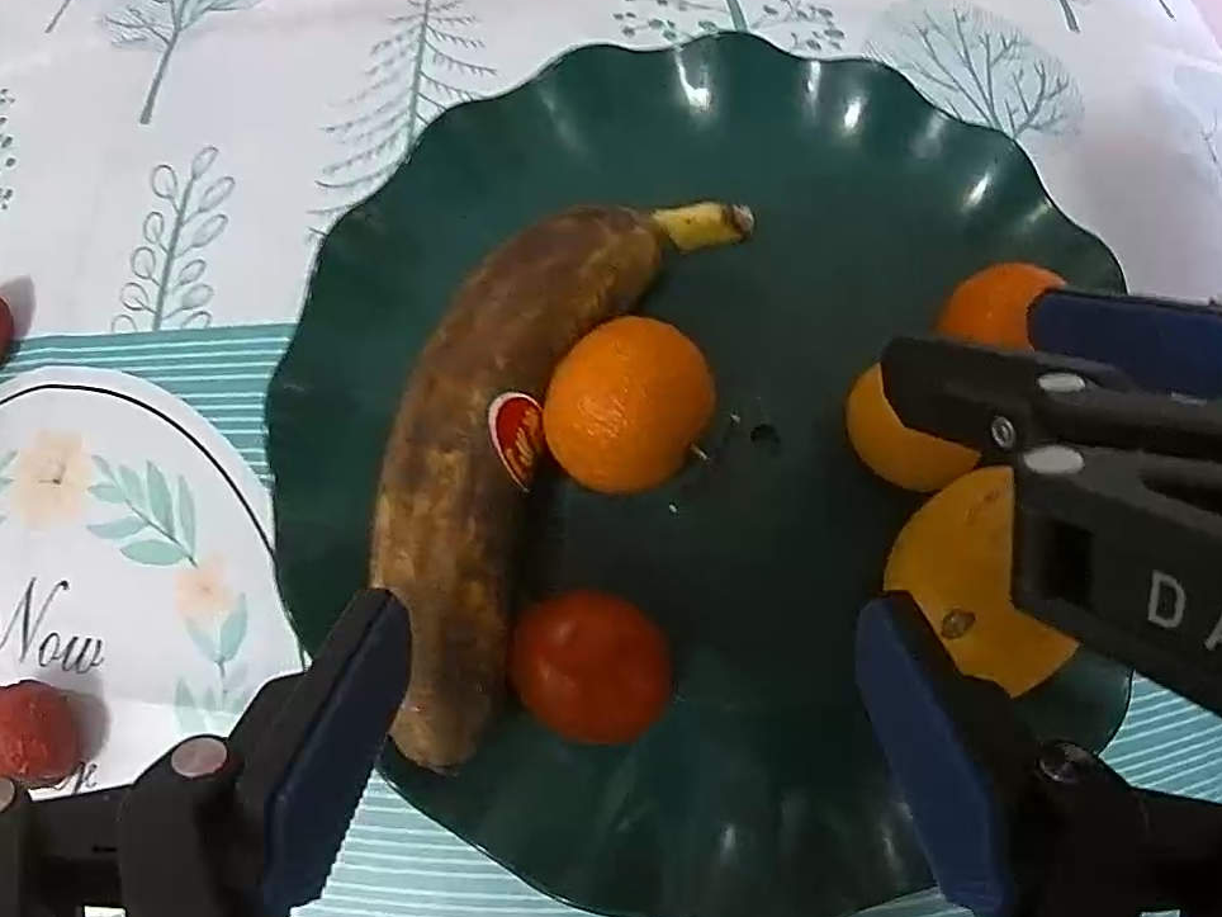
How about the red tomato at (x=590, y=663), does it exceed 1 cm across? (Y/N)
Y
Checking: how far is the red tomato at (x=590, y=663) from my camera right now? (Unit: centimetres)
~16 cm
